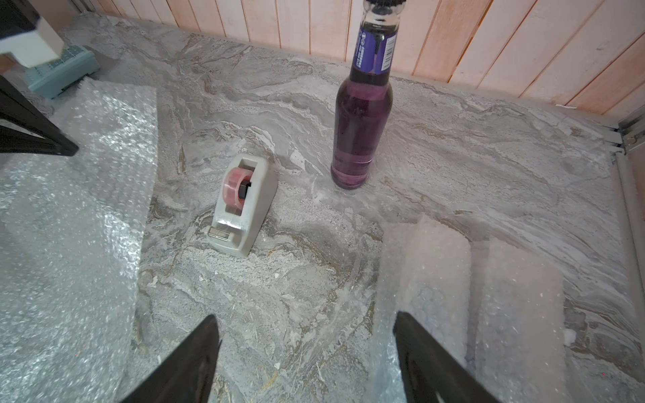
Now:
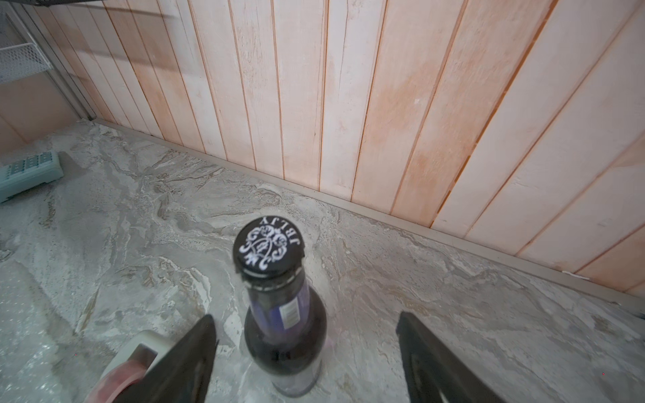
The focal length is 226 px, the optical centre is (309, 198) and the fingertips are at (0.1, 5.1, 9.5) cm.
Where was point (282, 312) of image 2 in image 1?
[387, 45]
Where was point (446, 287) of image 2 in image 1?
[460, 120]
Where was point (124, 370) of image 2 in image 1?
[238, 171]
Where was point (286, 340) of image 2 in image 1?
[377, 82]
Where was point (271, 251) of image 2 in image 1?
out of view
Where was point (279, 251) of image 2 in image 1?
out of view
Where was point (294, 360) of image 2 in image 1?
[371, 118]
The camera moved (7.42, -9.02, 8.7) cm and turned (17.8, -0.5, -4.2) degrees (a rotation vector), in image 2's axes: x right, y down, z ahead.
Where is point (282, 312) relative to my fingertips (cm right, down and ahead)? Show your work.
In image 1: (387, 45)
Lens distortion: small, but non-square pixels can throw off triangulation
Estimated depth ~ 9.7 cm
Right of the camera ~ -1.2 cm
Down from the camera ~ 4.6 cm
Offset = (right, down, depth) - fingertips = (-1.2, 4.6, 9.7) - (0.1, 5.1, 9.5) = (-1.3, -0.5, 0.2) cm
If I closed now, would that point be between the fingertips? yes
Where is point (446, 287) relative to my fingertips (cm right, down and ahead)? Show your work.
In image 1: (460, 120)
Lens distortion: small, but non-square pixels can throw off triangulation
Estimated depth ~ 29.1 cm
Right of the camera ~ 17.7 cm
Down from the camera ~ 10.7 cm
Offset = (right, down, depth) - fingertips = (17.7, 10.7, 29.1) - (0.1, 5.1, 9.5) = (17.6, 5.6, 19.6) cm
If I closed now, would that point be between the fingertips? no
